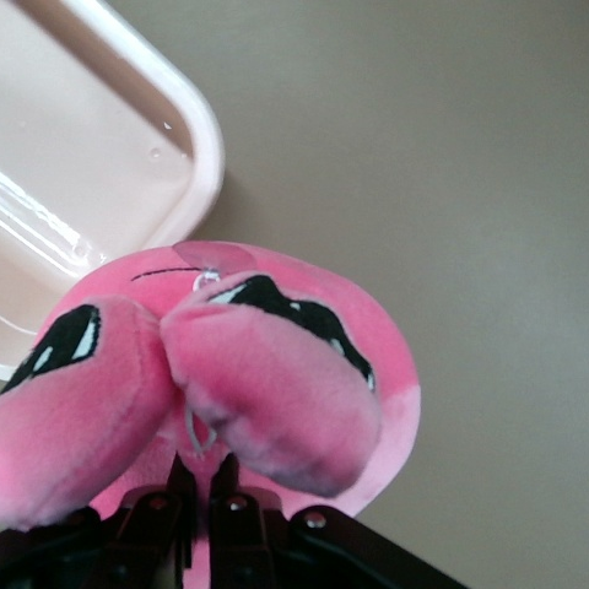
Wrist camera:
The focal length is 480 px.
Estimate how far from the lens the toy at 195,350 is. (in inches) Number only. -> 4.3
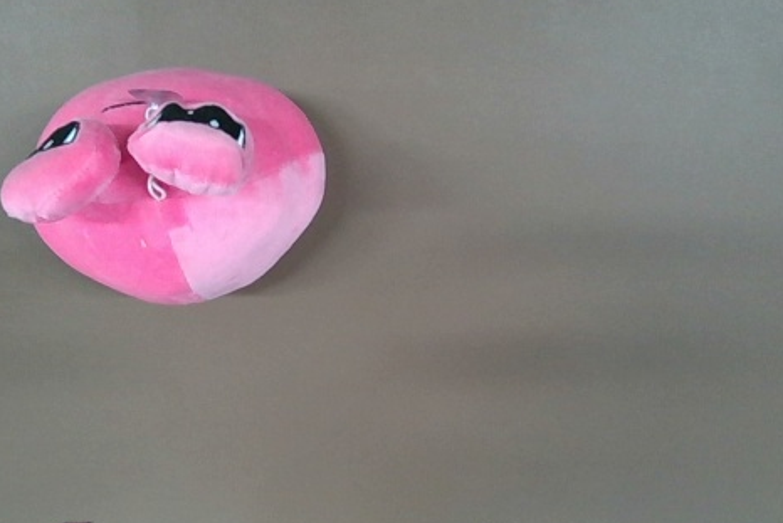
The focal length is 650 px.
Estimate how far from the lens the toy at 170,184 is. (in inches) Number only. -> 12.1
